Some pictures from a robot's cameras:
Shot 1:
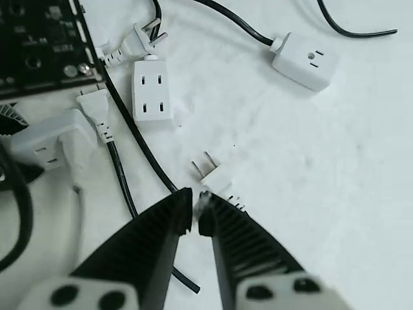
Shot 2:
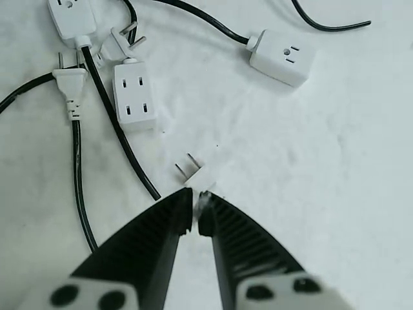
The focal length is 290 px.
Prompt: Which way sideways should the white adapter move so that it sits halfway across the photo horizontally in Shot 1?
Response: Right

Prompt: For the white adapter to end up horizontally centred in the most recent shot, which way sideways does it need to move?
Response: Left

